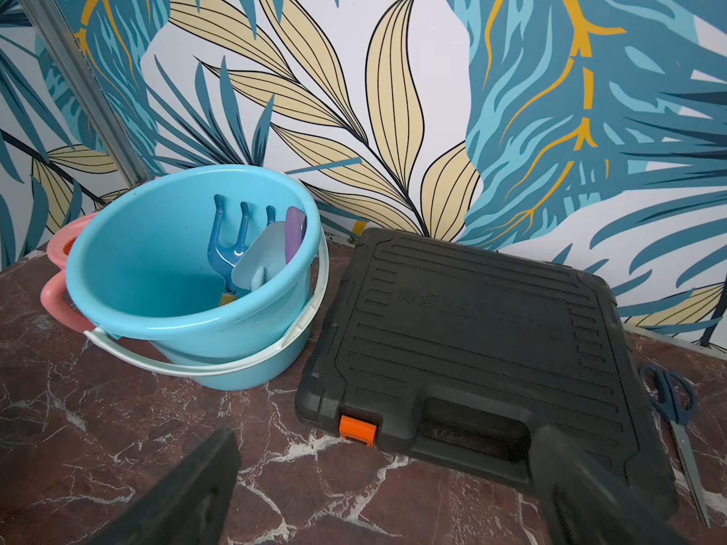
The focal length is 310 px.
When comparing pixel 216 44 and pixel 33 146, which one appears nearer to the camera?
pixel 216 44

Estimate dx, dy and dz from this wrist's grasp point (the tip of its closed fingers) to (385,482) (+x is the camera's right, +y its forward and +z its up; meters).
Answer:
(0.018, 0.233, -0.160)

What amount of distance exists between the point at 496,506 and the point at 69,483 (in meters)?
0.437

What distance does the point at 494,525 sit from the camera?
305mm

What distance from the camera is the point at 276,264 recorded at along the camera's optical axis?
399 millimetres

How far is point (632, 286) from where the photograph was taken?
1.437 feet

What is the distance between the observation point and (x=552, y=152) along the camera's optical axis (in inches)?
14.52

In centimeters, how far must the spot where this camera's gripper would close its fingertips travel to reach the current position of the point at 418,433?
24.3

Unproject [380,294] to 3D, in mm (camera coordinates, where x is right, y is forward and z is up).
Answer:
(22, 392, -26)

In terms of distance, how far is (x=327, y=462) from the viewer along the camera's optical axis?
13.48 inches

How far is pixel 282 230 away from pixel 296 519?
28.6cm

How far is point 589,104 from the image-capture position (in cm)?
32.6

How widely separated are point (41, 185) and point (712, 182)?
100.3cm

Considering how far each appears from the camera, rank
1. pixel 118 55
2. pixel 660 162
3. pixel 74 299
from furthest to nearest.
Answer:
pixel 118 55, pixel 660 162, pixel 74 299

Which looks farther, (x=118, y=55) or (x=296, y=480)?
(x=118, y=55)

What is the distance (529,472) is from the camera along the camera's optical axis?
0.286m

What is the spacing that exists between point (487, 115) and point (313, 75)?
0.240 metres

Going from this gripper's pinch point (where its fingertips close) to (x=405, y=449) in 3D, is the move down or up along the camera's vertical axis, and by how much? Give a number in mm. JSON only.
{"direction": "down", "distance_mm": 113}

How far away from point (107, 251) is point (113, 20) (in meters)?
0.404

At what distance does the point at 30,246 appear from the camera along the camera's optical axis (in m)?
0.590

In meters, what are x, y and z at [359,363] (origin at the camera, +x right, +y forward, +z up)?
(-0.003, 0.331, -0.090)

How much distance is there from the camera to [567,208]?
40.3 cm

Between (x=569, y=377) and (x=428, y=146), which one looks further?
(x=428, y=146)

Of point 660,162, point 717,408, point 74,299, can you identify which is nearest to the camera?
point 74,299

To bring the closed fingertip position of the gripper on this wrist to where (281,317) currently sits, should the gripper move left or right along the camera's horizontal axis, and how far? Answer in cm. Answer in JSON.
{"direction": "left", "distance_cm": 8.7}

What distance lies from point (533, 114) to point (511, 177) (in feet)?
0.257

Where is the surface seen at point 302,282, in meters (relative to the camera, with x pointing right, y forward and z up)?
(-0.063, 0.324, -0.010)
